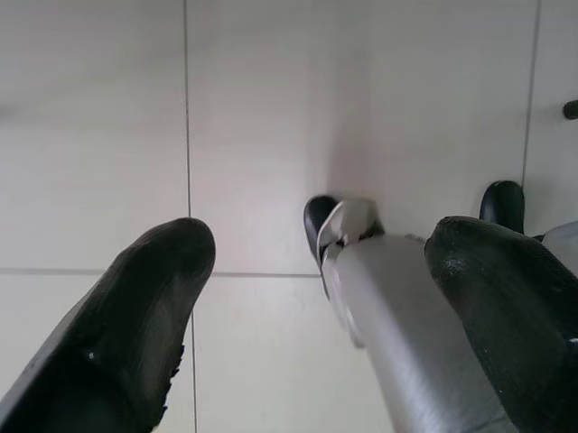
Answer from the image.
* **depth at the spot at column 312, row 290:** 66.6 centimetres.
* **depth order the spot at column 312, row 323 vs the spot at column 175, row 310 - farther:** The spot at column 312, row 323.
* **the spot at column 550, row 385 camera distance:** 6.2 centimetres.
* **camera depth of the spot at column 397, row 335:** 14.3 centimetres.
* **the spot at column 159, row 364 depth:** 6.9 centimetres.
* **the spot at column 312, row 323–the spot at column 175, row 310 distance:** 62.2 centimetres.
